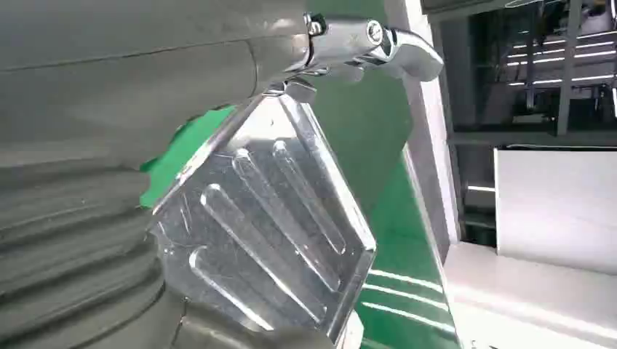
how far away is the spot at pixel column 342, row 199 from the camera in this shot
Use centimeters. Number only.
39.7
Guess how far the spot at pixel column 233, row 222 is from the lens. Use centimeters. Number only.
27.4
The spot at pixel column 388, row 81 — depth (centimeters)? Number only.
65.0
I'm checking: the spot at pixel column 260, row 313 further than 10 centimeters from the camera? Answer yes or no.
yes
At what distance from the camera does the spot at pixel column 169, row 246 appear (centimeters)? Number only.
22.5
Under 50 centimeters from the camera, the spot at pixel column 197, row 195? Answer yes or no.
yes
